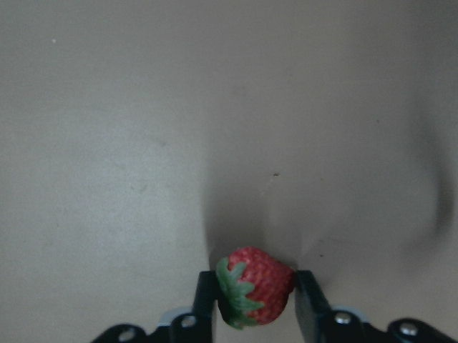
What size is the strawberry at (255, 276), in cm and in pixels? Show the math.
Actual size ≈ 3.2 cm
Edge pixels: (249, 247), (265, 324)
Size in pixels = √((265 − 249)² + (324 − 247)²) = 79 px
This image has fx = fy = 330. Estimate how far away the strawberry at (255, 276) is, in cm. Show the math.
Depth = focal length × actual size ÷ size in pixels = 330 × 3.2 ÷ 79 = 13.4 cm
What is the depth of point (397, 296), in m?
0.158
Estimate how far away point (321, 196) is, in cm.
14.8
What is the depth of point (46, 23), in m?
0.136
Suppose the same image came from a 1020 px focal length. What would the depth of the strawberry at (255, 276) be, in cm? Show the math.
Depth = focal length × actual size ÷ size in pixels = 1020 × 3.2 ÷ 79 = 41.3 cm
